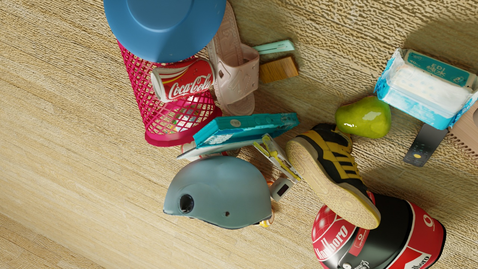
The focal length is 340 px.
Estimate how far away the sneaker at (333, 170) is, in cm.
71.9
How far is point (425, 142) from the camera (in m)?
0.650
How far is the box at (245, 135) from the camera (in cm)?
74.3
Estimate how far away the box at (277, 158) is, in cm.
77.8
